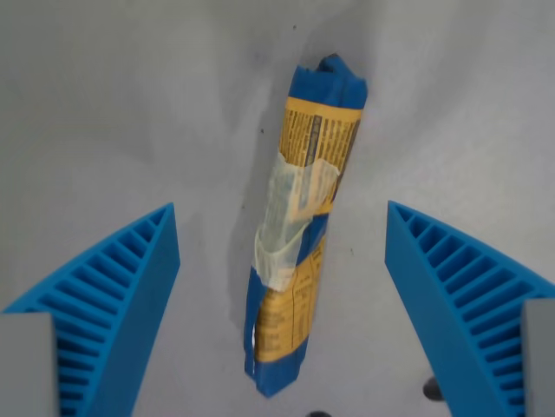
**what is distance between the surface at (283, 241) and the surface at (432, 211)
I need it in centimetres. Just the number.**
8.0

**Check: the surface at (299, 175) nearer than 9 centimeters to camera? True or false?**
False

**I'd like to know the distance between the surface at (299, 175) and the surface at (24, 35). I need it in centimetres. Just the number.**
13.0

